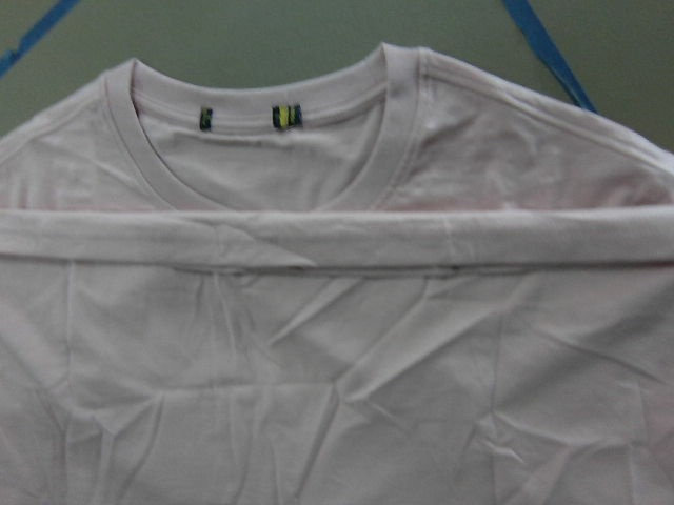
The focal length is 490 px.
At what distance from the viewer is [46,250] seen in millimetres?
321

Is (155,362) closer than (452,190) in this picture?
No

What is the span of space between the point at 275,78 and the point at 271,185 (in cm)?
6.0

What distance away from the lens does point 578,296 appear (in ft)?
0.815

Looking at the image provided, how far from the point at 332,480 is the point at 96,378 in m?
0.168

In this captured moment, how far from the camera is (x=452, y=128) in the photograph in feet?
0.838

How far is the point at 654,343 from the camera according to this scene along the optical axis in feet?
0.794

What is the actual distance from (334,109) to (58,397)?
26.6 cm

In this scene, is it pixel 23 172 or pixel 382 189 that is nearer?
pixel 382 189

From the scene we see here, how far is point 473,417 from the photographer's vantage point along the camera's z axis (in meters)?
0.267

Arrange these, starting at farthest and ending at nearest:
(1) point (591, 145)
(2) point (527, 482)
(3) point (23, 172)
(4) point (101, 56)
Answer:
(3) point (23, 172) > (4) point (101, 56) > (2) point (527, 482) > (1) point (591, 145)

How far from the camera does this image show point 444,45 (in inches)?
9.96

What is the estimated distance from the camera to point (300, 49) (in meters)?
0.271

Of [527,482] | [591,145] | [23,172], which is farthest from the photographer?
[23,172]

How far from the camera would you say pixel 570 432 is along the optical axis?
0.837 feet

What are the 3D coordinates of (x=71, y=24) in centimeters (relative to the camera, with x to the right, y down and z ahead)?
(-16.6, -14.1, 30.2)

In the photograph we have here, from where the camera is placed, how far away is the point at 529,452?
26.1cm

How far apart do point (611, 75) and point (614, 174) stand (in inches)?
1.88

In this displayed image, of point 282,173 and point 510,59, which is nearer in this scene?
point 510,59

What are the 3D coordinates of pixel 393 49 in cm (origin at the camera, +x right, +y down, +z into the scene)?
(2.9, -10.6, 25.8)

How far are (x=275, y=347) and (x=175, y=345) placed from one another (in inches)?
2.65

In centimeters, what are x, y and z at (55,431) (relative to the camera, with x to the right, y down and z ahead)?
(-19.5, 12.5, 33.4)

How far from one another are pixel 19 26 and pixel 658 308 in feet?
1.341
